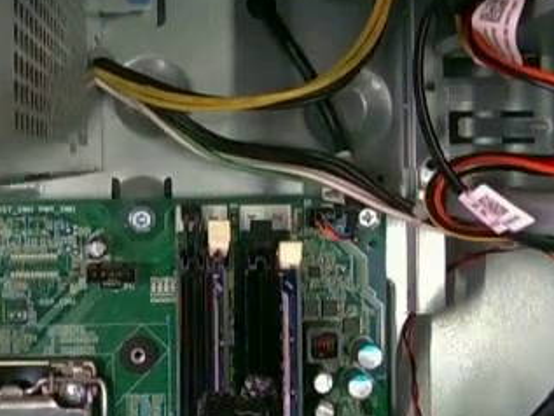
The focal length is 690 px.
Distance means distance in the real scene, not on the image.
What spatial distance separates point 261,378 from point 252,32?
0.369ft

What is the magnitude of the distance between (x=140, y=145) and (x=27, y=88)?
4.83 inches

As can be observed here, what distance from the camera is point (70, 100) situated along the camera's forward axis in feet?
0.50

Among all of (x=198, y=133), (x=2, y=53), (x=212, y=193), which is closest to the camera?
(x=2, y=53)

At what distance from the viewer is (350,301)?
23.2 cm

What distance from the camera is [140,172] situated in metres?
0.23

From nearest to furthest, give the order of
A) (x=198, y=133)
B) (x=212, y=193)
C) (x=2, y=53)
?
(x=2, y=53)
(x=198, y=133)
(x=212, y=193)

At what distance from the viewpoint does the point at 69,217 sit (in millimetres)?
216

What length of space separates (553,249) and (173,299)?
0.367 ft

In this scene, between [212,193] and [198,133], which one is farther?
[212,193]

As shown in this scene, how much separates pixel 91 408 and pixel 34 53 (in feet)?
0.46

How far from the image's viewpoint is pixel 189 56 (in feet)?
0.75

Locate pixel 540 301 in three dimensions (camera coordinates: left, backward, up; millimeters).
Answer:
(-92, -260, -32)

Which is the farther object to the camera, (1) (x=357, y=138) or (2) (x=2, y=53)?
(1) (x=357, y=138)

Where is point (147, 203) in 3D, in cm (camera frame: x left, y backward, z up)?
(4.2, -22.0, 0.1)

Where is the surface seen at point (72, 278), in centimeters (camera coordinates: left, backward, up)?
(6.5, -21.7, -2.3)

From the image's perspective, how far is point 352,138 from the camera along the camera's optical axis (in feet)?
0.78

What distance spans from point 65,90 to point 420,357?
0.16m

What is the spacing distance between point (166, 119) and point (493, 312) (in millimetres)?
135

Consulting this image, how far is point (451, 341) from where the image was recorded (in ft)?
0.84

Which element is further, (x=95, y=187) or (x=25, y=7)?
(x=95, y=187)

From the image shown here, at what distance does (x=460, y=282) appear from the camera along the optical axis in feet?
0.83

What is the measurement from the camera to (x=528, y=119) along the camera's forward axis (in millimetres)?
242
